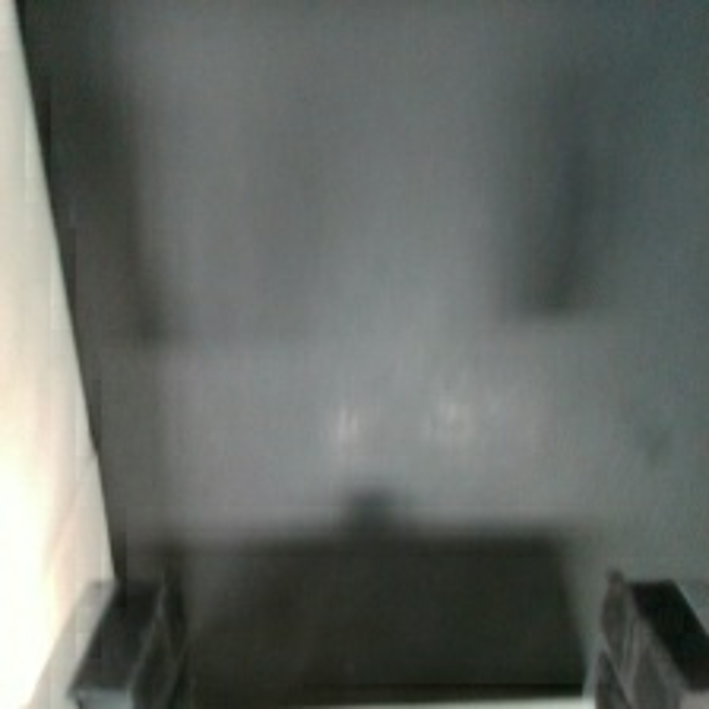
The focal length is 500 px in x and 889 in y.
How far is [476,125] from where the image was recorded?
8.7cm

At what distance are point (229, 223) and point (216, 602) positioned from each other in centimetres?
5.6

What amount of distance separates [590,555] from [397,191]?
71 millimetres

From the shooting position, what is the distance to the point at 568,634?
5.02 inches

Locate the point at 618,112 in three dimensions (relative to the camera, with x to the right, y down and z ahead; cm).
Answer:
(4.5, -2.3, 8.7)

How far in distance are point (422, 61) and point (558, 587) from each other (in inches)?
3.17

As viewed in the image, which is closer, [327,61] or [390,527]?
[327,61]

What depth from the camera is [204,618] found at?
0.396 ft

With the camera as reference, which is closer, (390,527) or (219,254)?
(219,254)

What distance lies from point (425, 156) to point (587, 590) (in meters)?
0.077

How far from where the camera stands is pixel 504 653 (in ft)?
0.422

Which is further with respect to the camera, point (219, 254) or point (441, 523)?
point (441, 523)

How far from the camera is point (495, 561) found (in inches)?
4.67

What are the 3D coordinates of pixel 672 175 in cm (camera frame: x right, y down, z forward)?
(5.7, -1.8, 9.1)

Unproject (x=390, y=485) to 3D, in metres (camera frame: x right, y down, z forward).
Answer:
(0.007, 0.017, 0.110)

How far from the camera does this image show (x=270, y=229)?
9.1 cm

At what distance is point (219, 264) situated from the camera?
0.093m

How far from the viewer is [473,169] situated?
0.089m

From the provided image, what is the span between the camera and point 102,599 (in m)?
0.074

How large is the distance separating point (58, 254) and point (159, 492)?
34 mm
